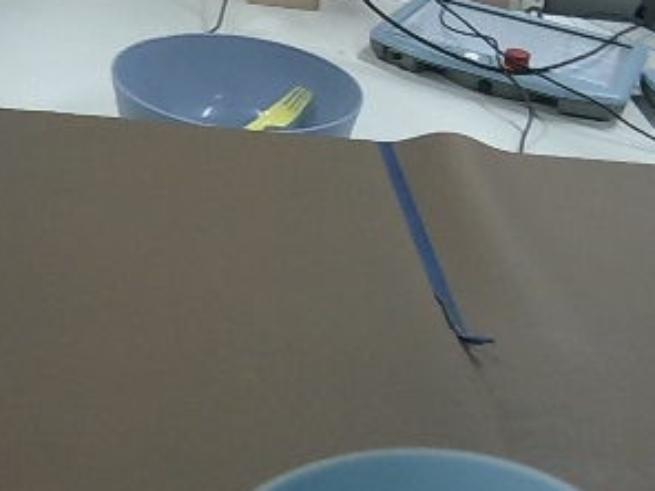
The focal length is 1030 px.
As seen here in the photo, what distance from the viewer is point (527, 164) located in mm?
724

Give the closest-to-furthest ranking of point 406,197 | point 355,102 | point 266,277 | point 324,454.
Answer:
1. point 324,454
2. point 266,277
3. point 406,197
4. point 355,102

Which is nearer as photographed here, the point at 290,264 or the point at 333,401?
the point at 333,401

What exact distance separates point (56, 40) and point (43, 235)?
22.32 inches

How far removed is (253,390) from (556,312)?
0.615 feet

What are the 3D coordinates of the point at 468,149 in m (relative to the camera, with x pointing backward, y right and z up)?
(-0.725, 0.099, 0.068)

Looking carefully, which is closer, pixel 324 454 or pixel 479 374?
pixel 324 454

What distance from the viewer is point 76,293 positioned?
1.692ft

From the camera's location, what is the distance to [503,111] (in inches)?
42.17

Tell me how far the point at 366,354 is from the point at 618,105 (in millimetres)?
676

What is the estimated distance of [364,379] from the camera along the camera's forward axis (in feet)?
1.608

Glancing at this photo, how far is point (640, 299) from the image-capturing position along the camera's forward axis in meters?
0.590

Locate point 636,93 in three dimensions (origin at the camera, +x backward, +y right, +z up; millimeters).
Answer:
(-1173, 355, 174)

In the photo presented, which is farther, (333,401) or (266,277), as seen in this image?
(266,277)

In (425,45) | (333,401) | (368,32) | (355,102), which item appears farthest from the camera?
(368,32)

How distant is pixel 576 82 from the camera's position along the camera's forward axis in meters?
1.097

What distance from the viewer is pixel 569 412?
49.2cm

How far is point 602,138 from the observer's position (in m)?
1.051

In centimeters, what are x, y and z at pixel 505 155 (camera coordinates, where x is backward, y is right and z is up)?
(-73.3, 12.8, 6.4)

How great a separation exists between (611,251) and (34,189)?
1.145 ft

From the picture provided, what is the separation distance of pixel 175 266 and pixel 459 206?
200 millimetres

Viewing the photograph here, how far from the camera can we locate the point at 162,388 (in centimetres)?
46.3

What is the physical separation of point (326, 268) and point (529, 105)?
590mm
